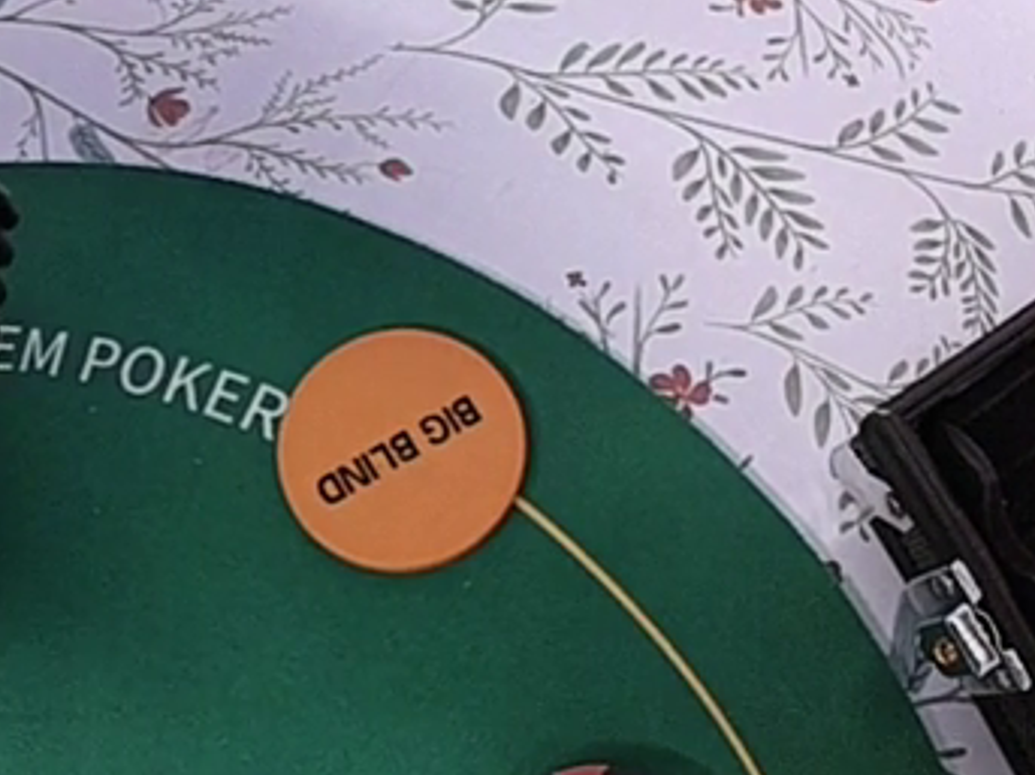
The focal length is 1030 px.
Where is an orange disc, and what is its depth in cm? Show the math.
Location: (402, 435)
Opposite edges: (279, 450), (526, 450)
Apparent span = 526 - 279 = 247 px
True span ≈ 4.8 cm
Depth = focal length × true span / apparent span = 1030 × 4.8 / 247 = 20.0 cm
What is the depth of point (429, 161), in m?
0.222
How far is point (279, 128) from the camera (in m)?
0.227
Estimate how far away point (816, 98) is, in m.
0.221
